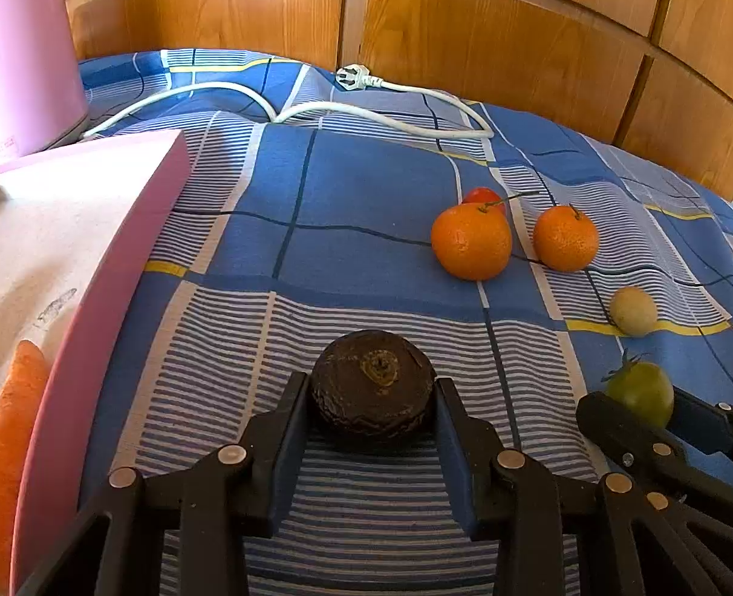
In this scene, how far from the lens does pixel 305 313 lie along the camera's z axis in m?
0.146

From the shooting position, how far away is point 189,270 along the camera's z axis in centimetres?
15.3

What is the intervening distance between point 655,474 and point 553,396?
0.060m

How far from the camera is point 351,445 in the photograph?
105mm

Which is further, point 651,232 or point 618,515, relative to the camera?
point 651,232

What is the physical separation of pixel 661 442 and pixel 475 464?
0.234 feet

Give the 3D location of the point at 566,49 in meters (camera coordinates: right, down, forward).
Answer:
(0.240, -0.295, 0.324)

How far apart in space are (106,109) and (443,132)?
344 millimetres

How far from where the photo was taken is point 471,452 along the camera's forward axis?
0.080m

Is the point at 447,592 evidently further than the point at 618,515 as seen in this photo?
Yes

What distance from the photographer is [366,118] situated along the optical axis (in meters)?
0.235

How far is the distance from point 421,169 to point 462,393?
6.10 inches

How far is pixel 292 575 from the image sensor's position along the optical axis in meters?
0.080

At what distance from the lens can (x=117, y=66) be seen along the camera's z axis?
299 mm

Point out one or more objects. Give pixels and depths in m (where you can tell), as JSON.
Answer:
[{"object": "dark brown wrinkled round fruit", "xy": [373, 382], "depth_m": 0.109}, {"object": "carrot", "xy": [1, 448]}, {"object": "pink kettle", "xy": [11, 43]}, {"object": "pink tray", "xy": [94, 326], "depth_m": 0.101}]

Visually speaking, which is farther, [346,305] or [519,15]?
[519,15]

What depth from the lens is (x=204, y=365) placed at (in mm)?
122

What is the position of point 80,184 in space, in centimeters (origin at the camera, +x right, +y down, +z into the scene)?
(-18.5, -7.1, 17.9)
